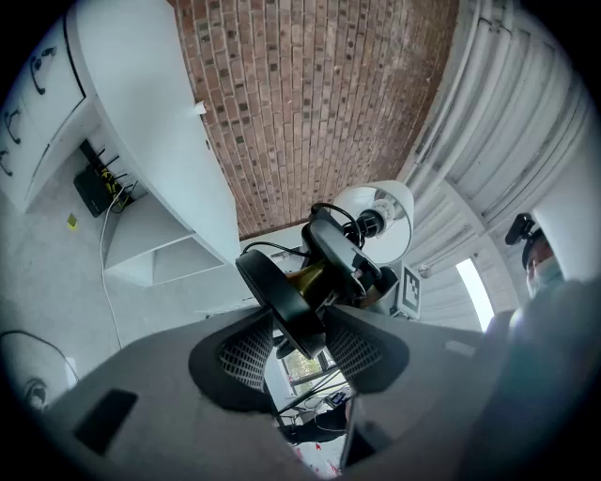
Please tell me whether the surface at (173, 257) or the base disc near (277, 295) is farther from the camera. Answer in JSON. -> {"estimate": "surface at (173, 257)"}
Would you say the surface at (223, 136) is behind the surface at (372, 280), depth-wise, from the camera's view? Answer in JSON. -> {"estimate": true}
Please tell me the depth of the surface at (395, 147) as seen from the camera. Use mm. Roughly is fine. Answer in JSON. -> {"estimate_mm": 1094}
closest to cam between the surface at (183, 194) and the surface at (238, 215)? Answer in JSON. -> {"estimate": "surface at (183, 194)"}
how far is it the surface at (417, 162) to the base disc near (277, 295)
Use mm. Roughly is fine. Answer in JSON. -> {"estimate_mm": 1831}
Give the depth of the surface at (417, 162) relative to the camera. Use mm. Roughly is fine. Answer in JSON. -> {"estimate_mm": 1138}
